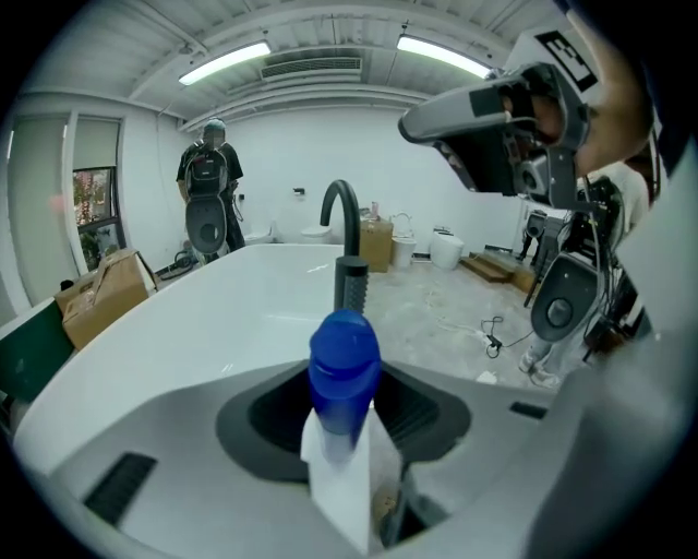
Operator: For this image, determine the depth of the spot at (334,239). Round it. Use a full sentence.
Robot: The spot at (334,239) has a depth from the camera of 2.6m.
Operator: Looking at this photo, what's the depth of the spot at (264,198)? Round it. Use a full sentence.
Robot: The camera's distance to the spot at (264,198) comes out to 2.4m.
Operator: Along the viewing direction, how far away is the spot at (315,228)? Round it. Use a full sentence.
Robot: Along the camera's viewing axis, the spot at (315,228) is 2.2m out.
Operator: The spot at (431,200) — depth? Round it. Use a full sentence.
Robot: In camera coordinates, the spot at (431,200) has a depth of 2.4m.
Operator: What distance is the spot at (357,159) from the camera at? Round it. Use a full sentence.
Robot: Relative to the camera, the spot at (357,159) sits at a depth of 2.1m.
Operator: Give me the range from the camera to the spot at (316,200). Round it. Tell me briefly.
Robot: Measured from the camera, the spot at (316,200) is 2.4m away.
Operator: does the camera sit more than 4m from the spot at (295,146)
Robot: no
Operator: Judging from the image, how far is the spot at (264,198) from the spot at (357,159)? Round it. Use a full sentence.
Robot: A string stretched from the spot at (264,198) to the spot at (357,159) would measure 1.6m.
